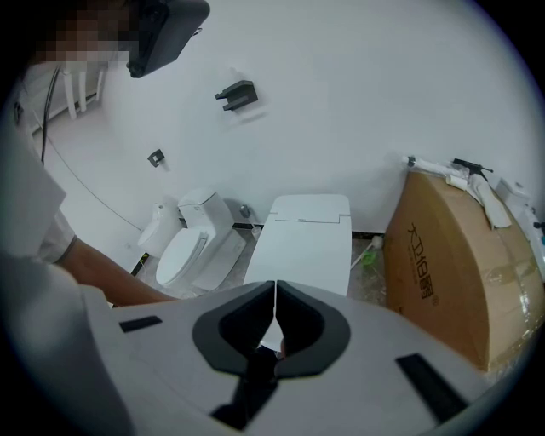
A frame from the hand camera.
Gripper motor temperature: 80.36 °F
<question>What's the depth of the surface at x=328, y=205 in this frame, in centimeters?</question>
<answer>The camera is 60.3 cm from the surface at x=328, y=205.</answer>
<question>Which is further into the scene, the surface at x=186, y=175 or the cistern at x=311, y=207?</question>
<answer>The surface at x=186, y=175 is the more distant one.</answer>
<question>i need the depth for the surface at x=370, y=231
In centimeters, please.</question>
<answer>Its depth is about 82.2 cm.</answer>
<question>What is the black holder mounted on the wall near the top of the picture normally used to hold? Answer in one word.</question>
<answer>Paper</answer>
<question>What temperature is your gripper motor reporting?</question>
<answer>My gripper motor is reporting 80.36 °F.</answer>
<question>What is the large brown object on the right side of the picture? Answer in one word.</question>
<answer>Box</answer>
<question>What distance separates the surface at x=186, y=175 from the cistern at x=311, y=207, in centimeters?</question>
<answer>Best guess: 118.9 cm.</answer>
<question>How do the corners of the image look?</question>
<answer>Dark, with rounded vignetting</answer>
